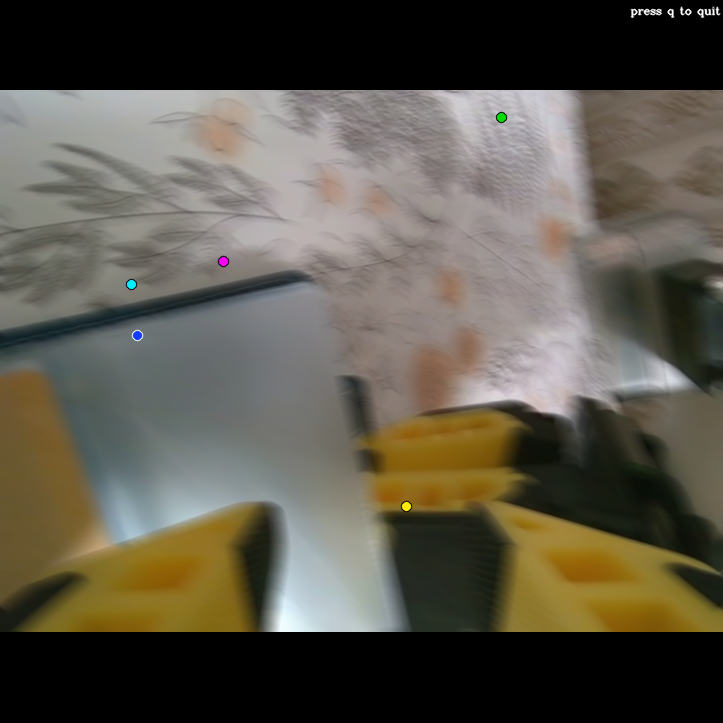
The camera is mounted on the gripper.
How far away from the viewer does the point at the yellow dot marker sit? 4.6 inches
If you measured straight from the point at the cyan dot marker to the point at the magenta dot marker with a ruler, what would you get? 1.1 inches
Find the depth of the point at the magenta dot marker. 5.3 inches
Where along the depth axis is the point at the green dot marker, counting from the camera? 11.7 inches
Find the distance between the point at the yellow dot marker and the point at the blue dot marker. 3.1 inches
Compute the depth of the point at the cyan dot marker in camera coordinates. 4.5 inches
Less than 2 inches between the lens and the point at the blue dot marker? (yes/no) no
